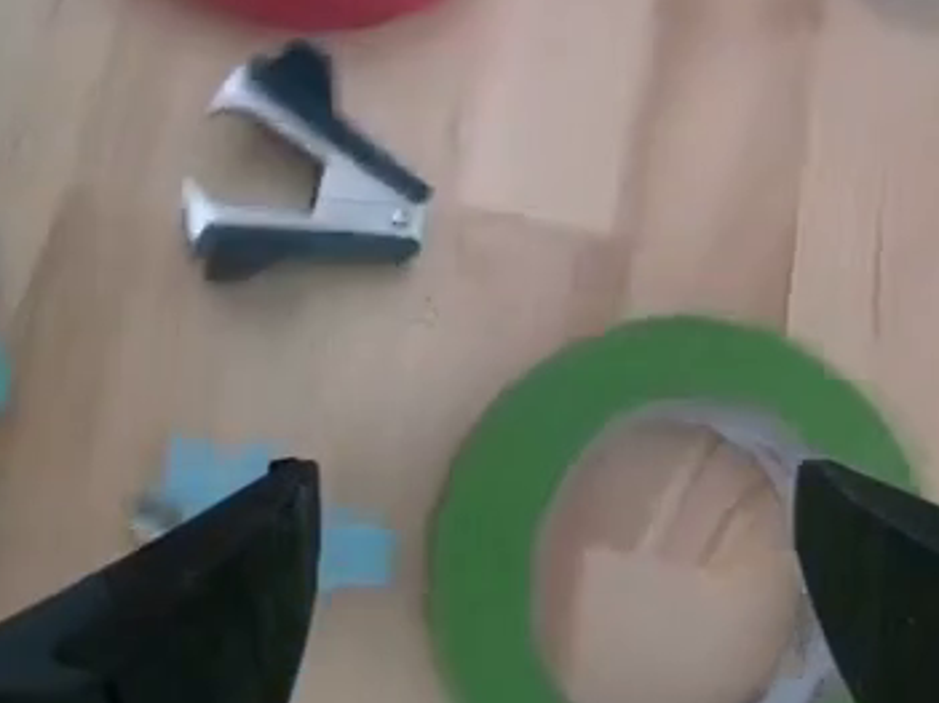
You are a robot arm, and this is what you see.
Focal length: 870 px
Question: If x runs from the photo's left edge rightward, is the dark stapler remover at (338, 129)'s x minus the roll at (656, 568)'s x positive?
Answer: no

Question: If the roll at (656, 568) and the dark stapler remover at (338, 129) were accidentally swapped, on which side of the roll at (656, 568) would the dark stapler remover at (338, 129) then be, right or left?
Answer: right

